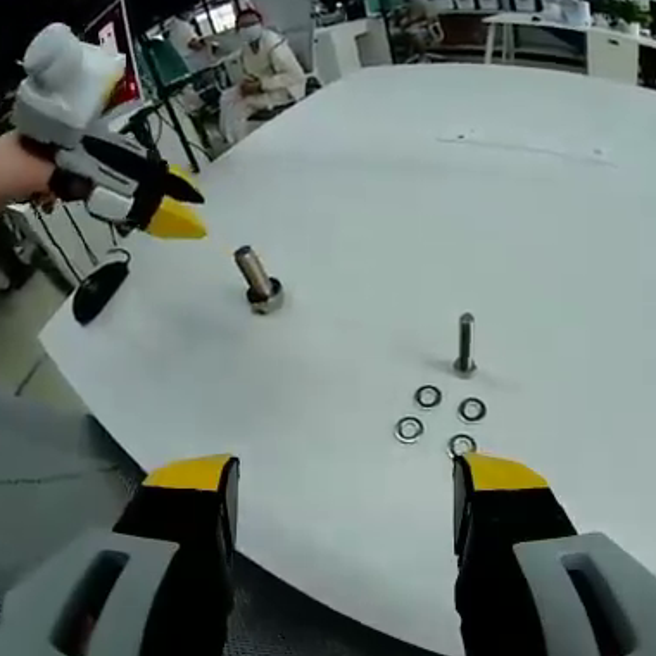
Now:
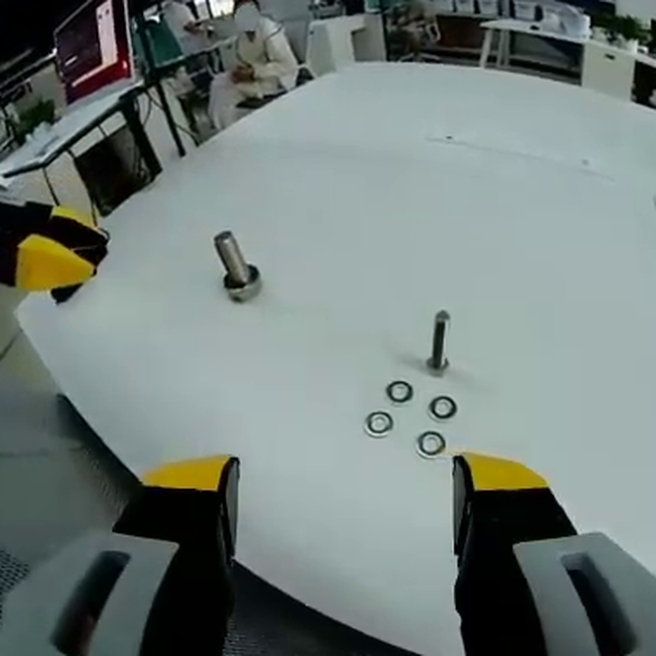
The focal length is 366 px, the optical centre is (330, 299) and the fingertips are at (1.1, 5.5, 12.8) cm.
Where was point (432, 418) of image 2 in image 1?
[462, 421]
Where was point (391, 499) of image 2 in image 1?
[421, 504]
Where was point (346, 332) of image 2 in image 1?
[370, 340]
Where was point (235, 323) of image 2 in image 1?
[258, 338]
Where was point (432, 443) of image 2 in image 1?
[463, 446]
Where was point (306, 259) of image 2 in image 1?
[326, 270]
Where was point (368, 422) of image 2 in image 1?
[398, 428]
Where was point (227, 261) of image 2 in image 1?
[248, 275]
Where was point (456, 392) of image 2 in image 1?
[484, 393]
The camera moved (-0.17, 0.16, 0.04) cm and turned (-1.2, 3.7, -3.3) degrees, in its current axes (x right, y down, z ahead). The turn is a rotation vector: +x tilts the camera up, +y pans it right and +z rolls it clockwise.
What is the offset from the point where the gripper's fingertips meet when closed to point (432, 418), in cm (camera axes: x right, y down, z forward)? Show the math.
Match in image 1: (462, 421)
Lens distortion: too large to triangulate
Estimated depth ≈ 23.4 cm
Right of the camera ≈ 7.0 cm
Down from the camera ≈ 8.2 cm
From the fingertips = (right, down, depth) − fingertips = (7.0, 8.2, 23.4) − (1.1, 5.5, 12.8) = (5.9, 2.7, 10.6) cm
Between the fingers? no
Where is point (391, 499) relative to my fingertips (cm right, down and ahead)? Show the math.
Match in image 1: (421, 504)
Lens distortion: too large to triangulate
Estimated depth ≈ 20.1 cm
Right of the camera ≈ 3.8 cm
Down from the camera ≈ 12.5 cm
From the fingertips = (right, down, depth) − fingertips = (3.8, 12.5, 20.1) − (1.1, 5.5, 12.8) = (2.7, 7.0, 7.3) cm
Between the fingers? no
